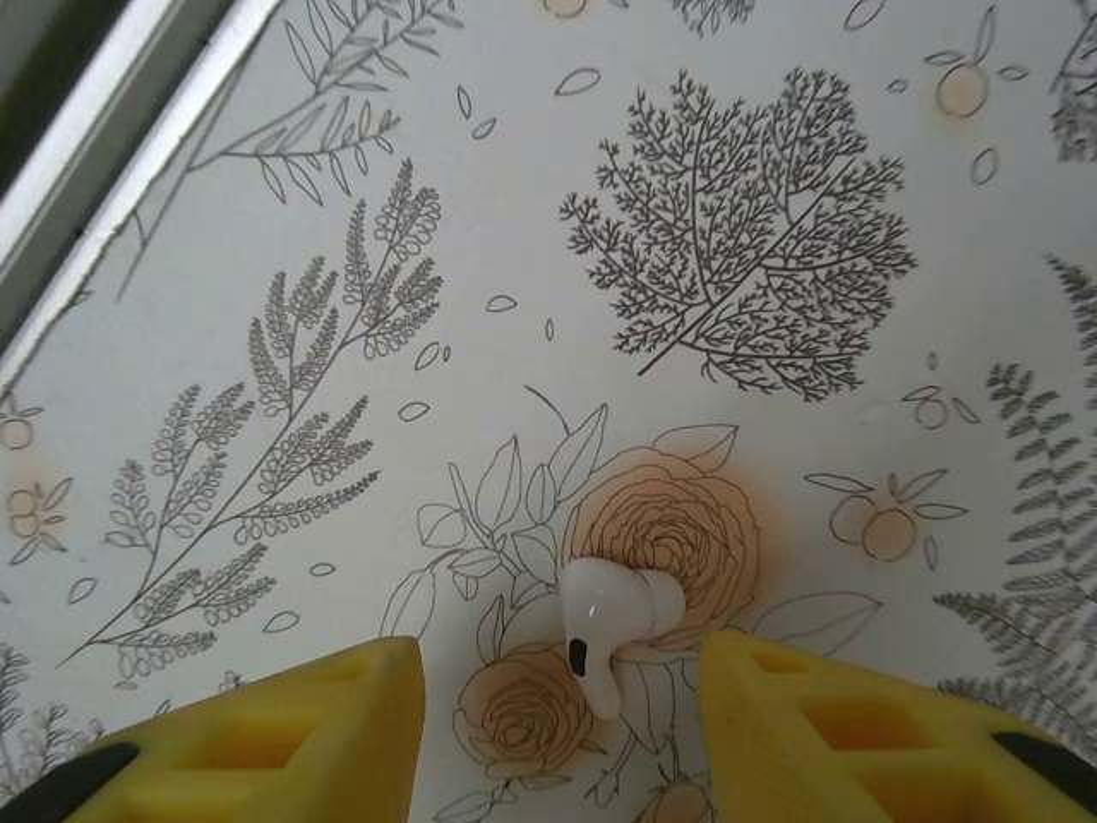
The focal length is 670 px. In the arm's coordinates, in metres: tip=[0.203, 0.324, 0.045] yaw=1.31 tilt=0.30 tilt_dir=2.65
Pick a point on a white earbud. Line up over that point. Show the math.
White earbud: pixel (614, 621)
Spot straight below the gripper: (549, 593)
Gap right in the picture ≈ 0.010 m
Gap up in the picture ≈ -0.003 m
Picture right, in the arm's axes = (cos(yaw), sin(yaw)) = (cos(1.31), sin(1.31)) = (0.258, 0.966)
Picture up, in the arm's axes = (-sin(yaw), cos(yaw)) = (-0.966, 0.258)
Move = gap right * picture right + gap up * picture up = 0.010 * (0.258, 0.966) + (-0.003) * (-0.966, 0.258) = (0.005, 0.009) m
New position = tip + move = (0.203, 0.324) + (0.005, 0.009) = (0.208, 0.333) m
Length of the move = sqrt(0.005^2 + 0.009^2) = 0.010 m
Lined up before moving (within 0.02 m)? 0.010 < 0.02, so yes
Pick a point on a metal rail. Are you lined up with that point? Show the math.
Metal rail: pixel (86, 155)
Spot straight below the gripper: (549, 593)
Gap right in the picture ≈ -0.077 m
Gap up in the picture ≈ 0.077 m
Picture right, in the arm's axes = (cos(yaw), sin(yaw)) = (cos(1.31), sin(1.31)) = (0.258, 0.966)
Picture up, in the arm's axes = (-sin(yaw), cos(yaw)) = (-0.966, 0.258)
Move = gap right * picture right + gap up * picture up = -0.077 * (0.258, 0.966) + 0.077 * (-0.966, 0.258) = (-0.094, -0.055) m
New position = tip + move = (0.203, 0.324) + (-0.094, -0.055) = (0.109, 0.269) m
Length of the move = sqrt((-0.094)^2 + (-0.055)^2) = 0.109 m
Lined up (within 0.02 m)? 0.109 >= 0.02, so no
